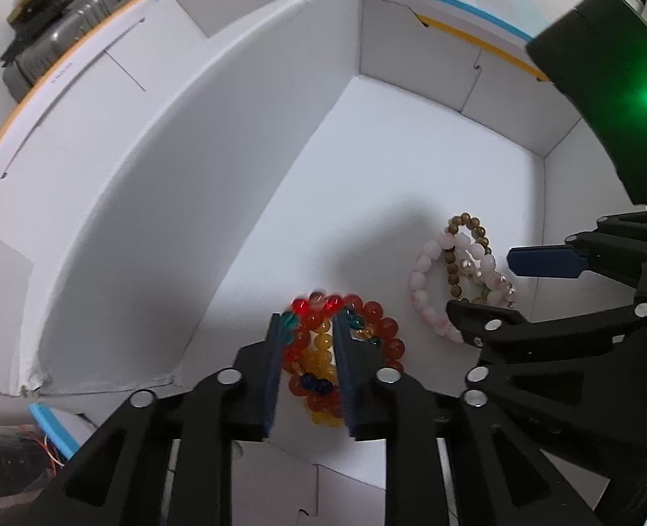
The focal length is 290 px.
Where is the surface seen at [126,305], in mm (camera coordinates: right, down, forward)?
(-87, 19, 104)

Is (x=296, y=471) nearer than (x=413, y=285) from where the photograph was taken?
Yes

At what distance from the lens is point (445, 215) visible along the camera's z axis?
7.95 inches

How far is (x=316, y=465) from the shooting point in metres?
0.151

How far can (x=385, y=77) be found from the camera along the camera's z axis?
0.784 feet

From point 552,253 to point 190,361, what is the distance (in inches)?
9.15

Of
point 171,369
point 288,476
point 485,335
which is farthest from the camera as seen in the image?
point 171,369

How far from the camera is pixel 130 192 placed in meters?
0.086

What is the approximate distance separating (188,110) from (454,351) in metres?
0.202

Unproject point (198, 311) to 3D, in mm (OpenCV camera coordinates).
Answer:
(-80, 32, 170)

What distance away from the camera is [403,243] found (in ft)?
0.641

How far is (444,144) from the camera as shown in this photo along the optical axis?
223 millimetres

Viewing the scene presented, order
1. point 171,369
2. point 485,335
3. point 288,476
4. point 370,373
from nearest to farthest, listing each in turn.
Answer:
1. point 370,373
2. point 485,335
3. point 288,476
4. point 171,369

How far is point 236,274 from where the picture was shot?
0.188 m

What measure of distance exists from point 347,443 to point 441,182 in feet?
0.663

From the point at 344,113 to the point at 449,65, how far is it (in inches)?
4.34

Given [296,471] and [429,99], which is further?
[429,99]

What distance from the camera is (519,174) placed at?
21.6 cm

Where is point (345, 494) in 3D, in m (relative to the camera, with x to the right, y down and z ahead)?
(0.015, 0.132, 0.123)

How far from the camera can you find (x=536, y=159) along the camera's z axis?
0.729 feet

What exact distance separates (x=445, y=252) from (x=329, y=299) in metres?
0.090

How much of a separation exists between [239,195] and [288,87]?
0.075 meters

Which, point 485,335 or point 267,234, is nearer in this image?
point 485,335
